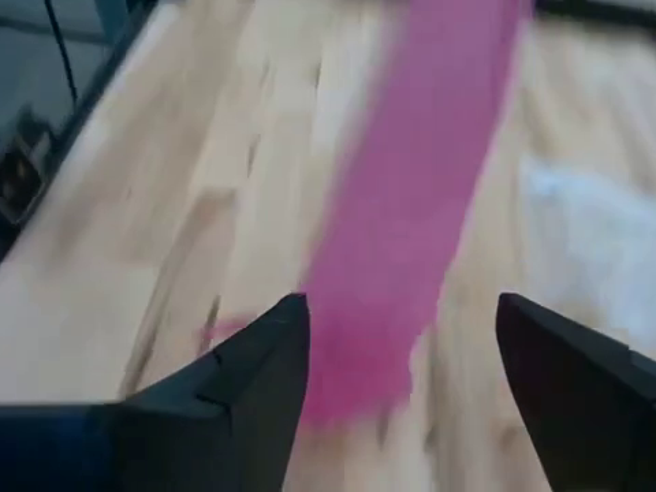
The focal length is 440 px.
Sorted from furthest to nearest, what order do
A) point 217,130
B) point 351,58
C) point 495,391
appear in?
point 351,58 → point 217,130 → point 495,391

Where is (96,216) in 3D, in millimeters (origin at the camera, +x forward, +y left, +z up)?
(335, 167, 21)

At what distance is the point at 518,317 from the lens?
9.0 centimetres

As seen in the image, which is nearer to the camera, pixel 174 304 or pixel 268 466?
pixel 268 466

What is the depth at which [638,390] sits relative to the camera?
0.191 feet

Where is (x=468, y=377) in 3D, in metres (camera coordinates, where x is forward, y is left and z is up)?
(0.285, -0.093, -0.087)

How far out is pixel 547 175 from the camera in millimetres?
406

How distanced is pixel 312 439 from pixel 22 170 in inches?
10.06

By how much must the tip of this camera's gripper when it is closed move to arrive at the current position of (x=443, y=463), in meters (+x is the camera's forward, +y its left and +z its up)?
(0.145, -0.048, -0.110)

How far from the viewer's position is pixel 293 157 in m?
0.39

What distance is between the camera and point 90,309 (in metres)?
0.29

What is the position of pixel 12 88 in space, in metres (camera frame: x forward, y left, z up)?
(1.547, 1.042, 0.525)

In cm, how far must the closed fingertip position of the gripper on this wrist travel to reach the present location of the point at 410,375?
19.0

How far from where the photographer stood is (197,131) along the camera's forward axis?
397 millimetres

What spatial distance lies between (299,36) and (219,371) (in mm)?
504

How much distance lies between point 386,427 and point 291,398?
0.20m

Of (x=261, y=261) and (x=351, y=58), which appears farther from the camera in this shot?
(x=351, y=58)

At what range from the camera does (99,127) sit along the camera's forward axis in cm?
38.8

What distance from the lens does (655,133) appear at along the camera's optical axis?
464 mm

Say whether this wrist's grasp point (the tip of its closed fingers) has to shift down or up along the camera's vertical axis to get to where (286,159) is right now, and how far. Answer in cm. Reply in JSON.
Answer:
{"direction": "up", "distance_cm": 9.3}

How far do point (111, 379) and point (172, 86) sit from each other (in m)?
0.28

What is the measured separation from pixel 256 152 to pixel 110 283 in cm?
15.8

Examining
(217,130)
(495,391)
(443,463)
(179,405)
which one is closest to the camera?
(179,405)

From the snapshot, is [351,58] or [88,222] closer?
[88,222]

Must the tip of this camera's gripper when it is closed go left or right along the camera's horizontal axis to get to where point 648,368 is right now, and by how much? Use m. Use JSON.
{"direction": "right", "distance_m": 0.030}

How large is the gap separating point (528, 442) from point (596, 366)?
238 mm

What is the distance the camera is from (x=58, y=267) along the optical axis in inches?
12.13
